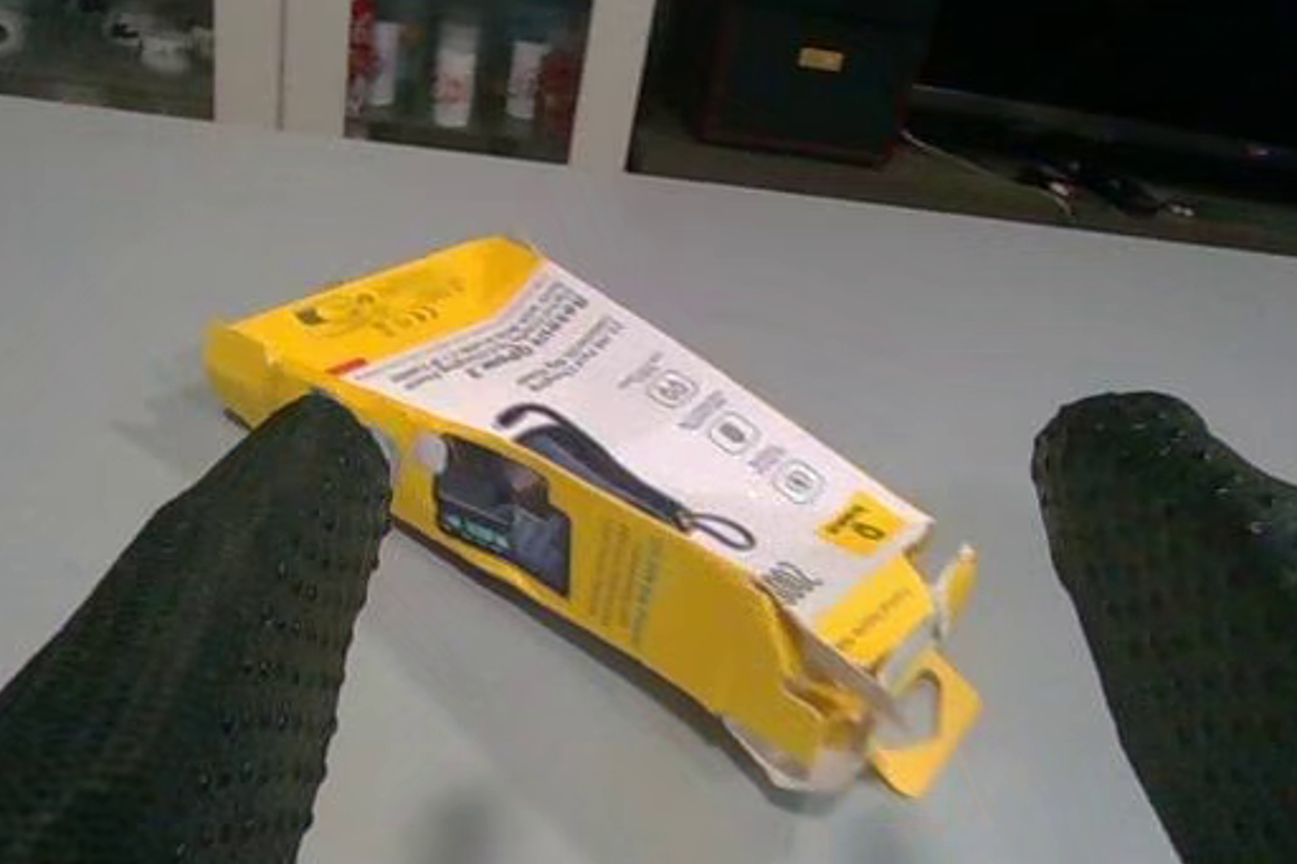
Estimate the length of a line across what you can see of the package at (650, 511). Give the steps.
Physical size ≈ 22.2 cm
Edge pixels: (325, 289), (965, 726)
Apparent size = √((965 − 325)² + (726 − 289)²) = 775 px
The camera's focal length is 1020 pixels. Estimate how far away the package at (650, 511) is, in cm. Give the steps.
Distance from the camera = focal length × physical size / apparent size = 1020 × 22.2 / 775 = 29.2 cm
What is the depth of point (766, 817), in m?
0.205
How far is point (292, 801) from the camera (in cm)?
7.6
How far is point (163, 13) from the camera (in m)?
1.045
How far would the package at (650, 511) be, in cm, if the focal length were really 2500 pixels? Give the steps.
Distance from the camera = focal length × physical size / apparent size = 2500 × 22.2 / 775 = 71.6 cm
